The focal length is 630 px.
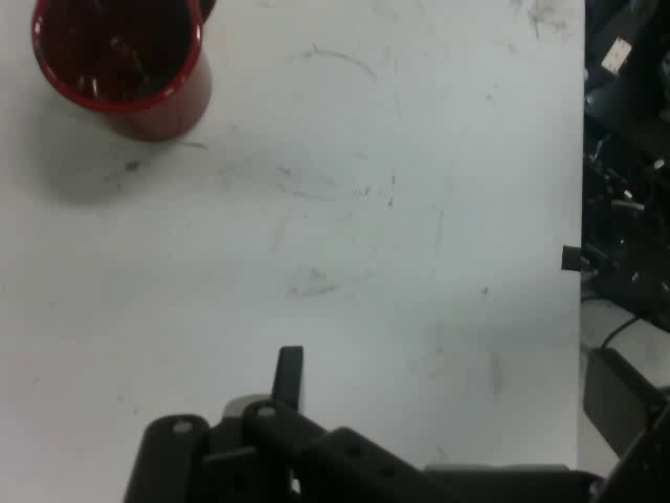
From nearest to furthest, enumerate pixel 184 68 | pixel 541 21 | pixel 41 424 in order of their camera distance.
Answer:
pixel 184 68
pixel 41 424
pixel 541 21

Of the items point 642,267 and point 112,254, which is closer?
point 112,254

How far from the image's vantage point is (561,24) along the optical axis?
492mm

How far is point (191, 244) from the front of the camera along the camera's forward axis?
1.494ft

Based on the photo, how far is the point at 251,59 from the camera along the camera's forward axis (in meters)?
0.47

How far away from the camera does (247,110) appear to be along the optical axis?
46.7 cm

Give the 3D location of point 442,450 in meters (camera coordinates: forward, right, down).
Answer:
(0.456, 0.076, 0.143)

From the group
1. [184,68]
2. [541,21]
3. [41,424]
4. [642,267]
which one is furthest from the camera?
[642,267]

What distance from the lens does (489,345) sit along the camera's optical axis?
465 millimetres

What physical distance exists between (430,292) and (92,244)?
0.802 ft

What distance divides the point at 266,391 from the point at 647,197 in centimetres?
61.4

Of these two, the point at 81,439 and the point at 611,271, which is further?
the point at 611,271

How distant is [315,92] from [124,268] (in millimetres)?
189

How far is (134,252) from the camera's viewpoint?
0.45 metres

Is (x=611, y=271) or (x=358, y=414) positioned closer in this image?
(x=358, y=414)

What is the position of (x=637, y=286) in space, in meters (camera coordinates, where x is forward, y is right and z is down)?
(0.855, 0.403, 0.048)

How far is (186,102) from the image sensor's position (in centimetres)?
40.9

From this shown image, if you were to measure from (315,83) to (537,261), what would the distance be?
21.2 centimetres

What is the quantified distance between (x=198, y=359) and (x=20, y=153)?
0.19m

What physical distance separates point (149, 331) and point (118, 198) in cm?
9.7

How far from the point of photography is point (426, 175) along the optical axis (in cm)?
47.2

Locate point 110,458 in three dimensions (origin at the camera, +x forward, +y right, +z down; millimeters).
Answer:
(439, -155, 143)

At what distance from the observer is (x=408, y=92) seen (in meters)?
0.48
